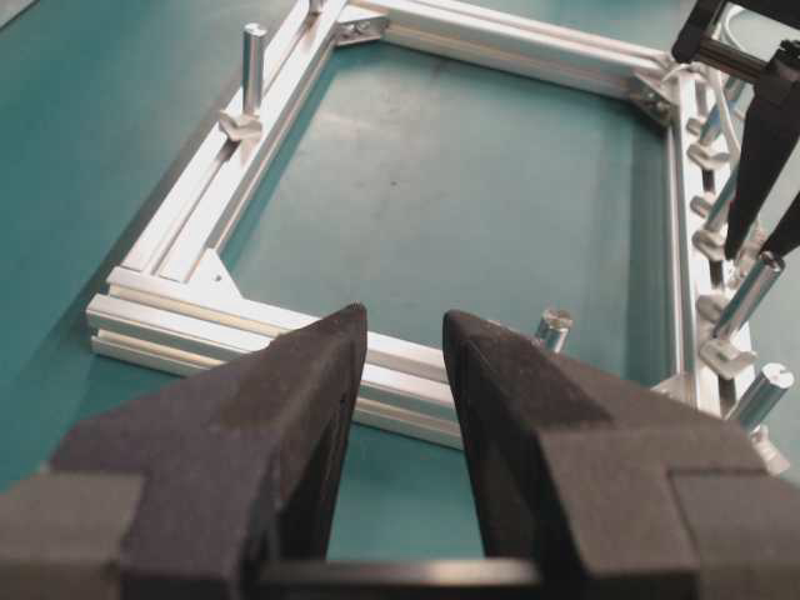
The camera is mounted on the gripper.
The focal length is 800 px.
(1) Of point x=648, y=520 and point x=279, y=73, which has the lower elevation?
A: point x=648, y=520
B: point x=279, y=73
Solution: B
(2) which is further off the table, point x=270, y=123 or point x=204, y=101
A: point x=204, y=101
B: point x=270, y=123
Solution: B
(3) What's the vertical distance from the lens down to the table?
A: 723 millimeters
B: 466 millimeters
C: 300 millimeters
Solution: C
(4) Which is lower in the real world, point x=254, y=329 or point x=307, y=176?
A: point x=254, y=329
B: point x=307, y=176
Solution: B
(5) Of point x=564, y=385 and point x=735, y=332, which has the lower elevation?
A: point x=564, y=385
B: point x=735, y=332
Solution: B
